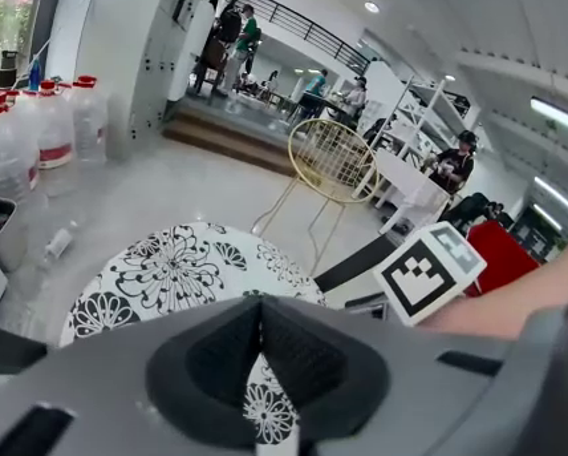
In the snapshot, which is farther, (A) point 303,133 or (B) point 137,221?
(A) point 303,133

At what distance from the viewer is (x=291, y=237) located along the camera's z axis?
53.83 inches

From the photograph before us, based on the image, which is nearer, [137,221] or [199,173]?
[137,221]

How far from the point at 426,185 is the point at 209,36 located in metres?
2.973

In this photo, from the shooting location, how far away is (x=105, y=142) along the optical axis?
859 millimetres

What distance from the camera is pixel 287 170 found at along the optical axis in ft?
7.009

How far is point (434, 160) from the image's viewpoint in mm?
1932

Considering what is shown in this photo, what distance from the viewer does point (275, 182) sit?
189.5 cm

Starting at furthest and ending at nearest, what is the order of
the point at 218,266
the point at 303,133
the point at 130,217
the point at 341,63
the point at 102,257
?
the point at 341,63
the point at 303,133
the point at 130,217
the point at 102,257
the point at 218,266

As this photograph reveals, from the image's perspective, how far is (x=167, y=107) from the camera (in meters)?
1.573

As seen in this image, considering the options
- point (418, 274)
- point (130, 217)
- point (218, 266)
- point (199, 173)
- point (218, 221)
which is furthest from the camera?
point (199, 173)

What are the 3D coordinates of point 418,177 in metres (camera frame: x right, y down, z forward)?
(1.369, -0.470, 1.817)

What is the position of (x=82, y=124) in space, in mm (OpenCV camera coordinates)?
(-1024, -502, 647)

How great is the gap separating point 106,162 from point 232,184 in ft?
2.961

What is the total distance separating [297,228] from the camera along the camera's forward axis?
4.903 feet

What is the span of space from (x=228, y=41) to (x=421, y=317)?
10.315 ft

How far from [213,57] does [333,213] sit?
2420 millimetres

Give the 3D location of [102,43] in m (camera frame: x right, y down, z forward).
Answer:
(-0.945, -0.953, 0.536)

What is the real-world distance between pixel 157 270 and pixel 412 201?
2.181m

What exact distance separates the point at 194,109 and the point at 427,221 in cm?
295.5

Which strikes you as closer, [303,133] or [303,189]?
[303,189]

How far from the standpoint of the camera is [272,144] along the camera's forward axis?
86.65 inches

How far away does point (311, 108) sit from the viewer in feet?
12.289
